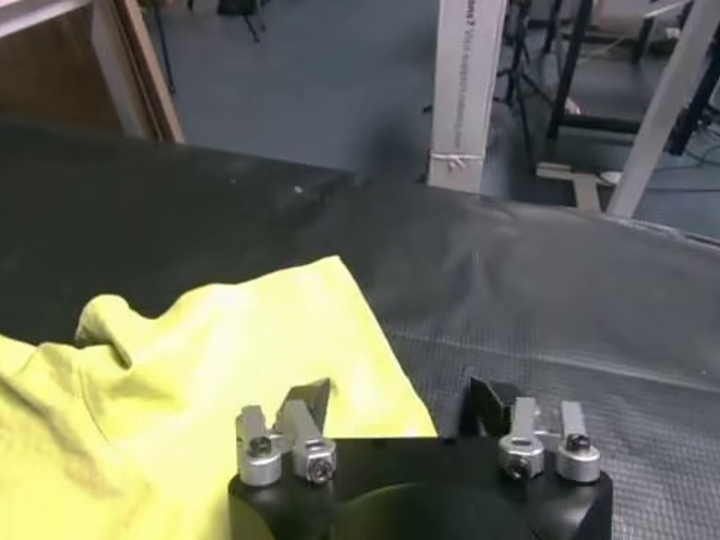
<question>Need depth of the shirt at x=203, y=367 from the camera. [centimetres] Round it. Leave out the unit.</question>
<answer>23</answer>
